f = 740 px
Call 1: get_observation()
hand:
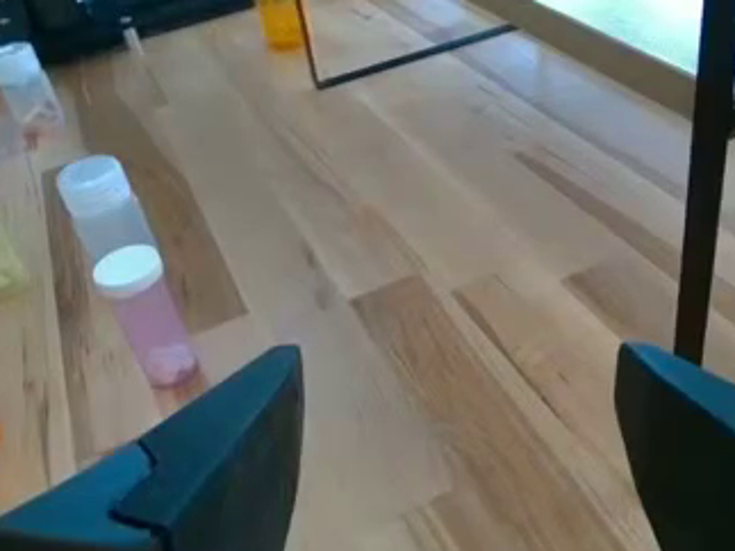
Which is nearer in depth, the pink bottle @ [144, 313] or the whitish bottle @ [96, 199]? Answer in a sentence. That would be the pink bottle.
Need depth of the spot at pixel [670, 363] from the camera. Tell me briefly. Close to 9.5 cm.
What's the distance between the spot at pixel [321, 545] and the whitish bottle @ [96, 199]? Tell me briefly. 20.5 cm
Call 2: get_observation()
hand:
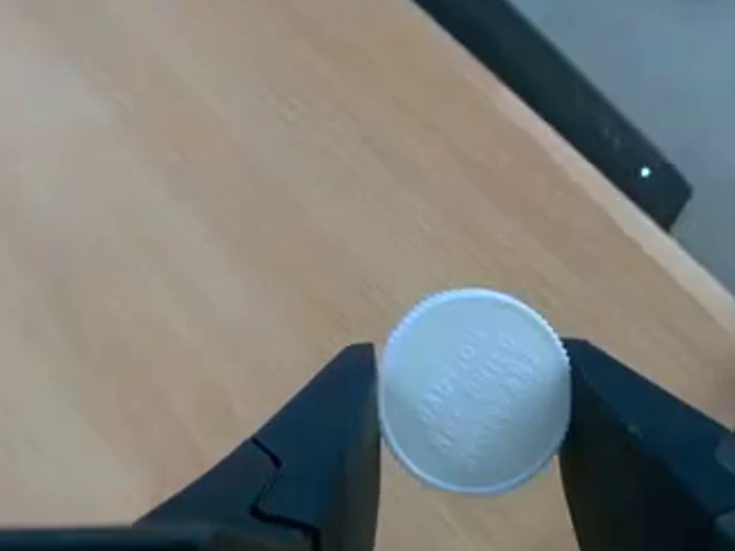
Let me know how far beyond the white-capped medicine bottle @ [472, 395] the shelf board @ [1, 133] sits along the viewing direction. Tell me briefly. Just about 12.0 cm.
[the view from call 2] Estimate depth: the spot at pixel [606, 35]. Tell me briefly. Looks like 115.7 cm.
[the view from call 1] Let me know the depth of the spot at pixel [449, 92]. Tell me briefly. Looks like 51.6 cm.
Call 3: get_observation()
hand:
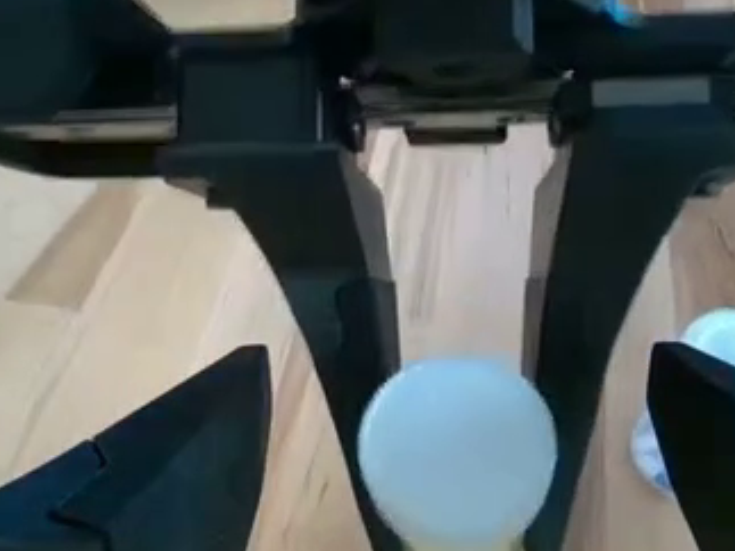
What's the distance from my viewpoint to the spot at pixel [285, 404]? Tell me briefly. Roughly 26.0 cm from the viewpoint.
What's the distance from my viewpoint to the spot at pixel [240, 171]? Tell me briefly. Maybe 10.7 cm.
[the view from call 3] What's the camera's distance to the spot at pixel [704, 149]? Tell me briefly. Close to 10.7 cm.
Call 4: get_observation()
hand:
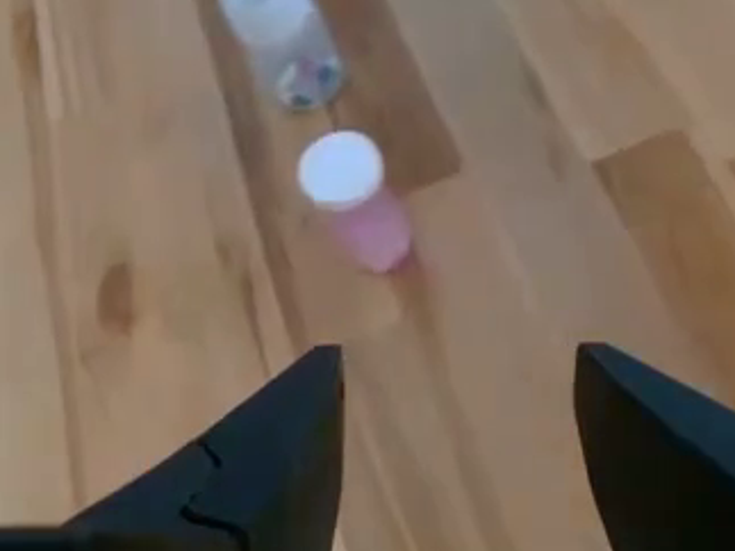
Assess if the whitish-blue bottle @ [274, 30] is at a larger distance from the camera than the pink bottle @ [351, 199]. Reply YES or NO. YES
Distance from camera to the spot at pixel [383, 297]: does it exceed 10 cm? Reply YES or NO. YES
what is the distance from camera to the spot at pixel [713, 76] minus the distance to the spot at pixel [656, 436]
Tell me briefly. About 20.3 cm further away.
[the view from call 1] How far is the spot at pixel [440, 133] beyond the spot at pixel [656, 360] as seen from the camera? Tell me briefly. 37.6 cm behind.
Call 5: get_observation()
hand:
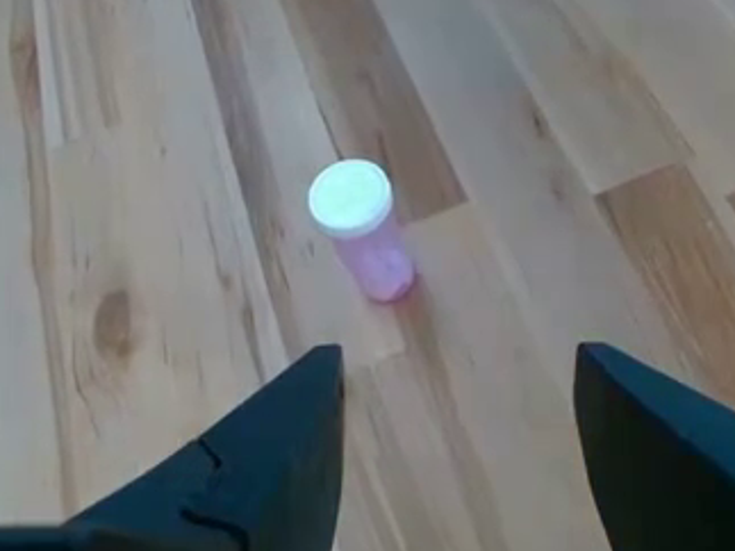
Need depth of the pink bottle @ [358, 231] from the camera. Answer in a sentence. It's roughly 23.3 cm from the lens.
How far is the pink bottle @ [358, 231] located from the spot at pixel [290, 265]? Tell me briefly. Straight line: 7.4 cm.
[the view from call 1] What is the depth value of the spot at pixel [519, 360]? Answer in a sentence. I'd estimate 30.8 cm.
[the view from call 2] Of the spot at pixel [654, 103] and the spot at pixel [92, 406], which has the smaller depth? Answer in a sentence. The spot at pixel [92, 406] sits closer.
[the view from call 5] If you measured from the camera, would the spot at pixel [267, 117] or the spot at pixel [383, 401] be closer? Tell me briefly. Closer: the spot at pixel [383, 401]
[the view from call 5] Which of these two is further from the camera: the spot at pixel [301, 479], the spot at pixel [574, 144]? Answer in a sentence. It's the spot at pixel [574, 144].
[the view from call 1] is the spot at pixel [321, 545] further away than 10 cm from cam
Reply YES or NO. YES
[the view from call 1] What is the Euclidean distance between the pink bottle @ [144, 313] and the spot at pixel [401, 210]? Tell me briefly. Roughly 16.2 cm.
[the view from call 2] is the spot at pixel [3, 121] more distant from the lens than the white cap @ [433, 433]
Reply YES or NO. YES
